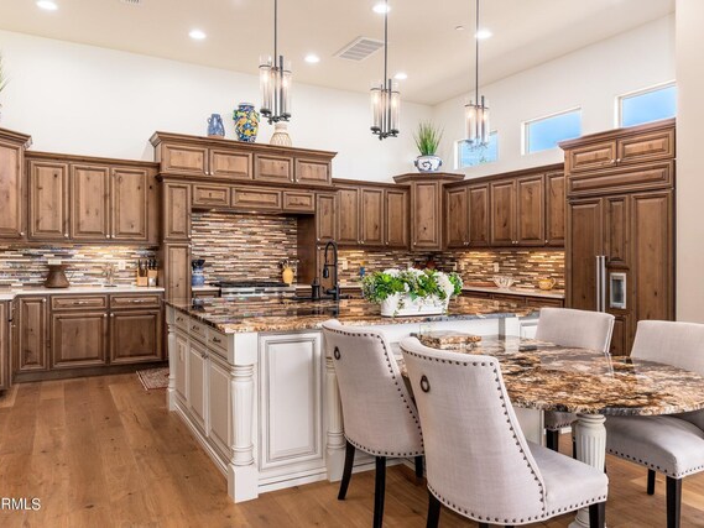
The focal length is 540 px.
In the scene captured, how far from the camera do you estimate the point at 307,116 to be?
7601 mm

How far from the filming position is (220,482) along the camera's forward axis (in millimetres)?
3088

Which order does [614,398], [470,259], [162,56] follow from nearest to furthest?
1. [614,398]
2. [162,56]
3. [470,259]

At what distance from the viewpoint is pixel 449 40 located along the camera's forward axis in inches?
237

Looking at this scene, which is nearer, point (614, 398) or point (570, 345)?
point (614, 398)

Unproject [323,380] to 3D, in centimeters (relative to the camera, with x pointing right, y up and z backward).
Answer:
(-16, -67, -311)

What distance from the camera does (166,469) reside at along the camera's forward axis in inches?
129

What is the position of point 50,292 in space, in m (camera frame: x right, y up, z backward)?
(-3.11, -0.29, -5.55)

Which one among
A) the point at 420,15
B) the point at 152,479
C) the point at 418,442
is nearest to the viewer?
the point at 418,442

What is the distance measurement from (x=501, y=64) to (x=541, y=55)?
0.51 metres

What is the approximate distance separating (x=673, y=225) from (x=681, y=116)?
89 centimetres

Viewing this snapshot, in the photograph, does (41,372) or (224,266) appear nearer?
(41,372)

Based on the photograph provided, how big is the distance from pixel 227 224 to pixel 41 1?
3005 millimetres

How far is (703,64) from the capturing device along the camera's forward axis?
420 centimetres

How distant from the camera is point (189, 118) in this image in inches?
267

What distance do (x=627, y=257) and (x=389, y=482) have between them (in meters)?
3.29

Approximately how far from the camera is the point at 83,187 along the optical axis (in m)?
5.89

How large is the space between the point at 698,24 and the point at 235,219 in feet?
17.0

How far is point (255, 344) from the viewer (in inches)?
113

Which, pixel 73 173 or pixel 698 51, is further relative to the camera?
pixel 73 173

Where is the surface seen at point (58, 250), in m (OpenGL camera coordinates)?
(-3.32, 0.15, -6.11)

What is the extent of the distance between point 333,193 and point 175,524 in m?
5.04

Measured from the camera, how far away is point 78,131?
6174 millimetres
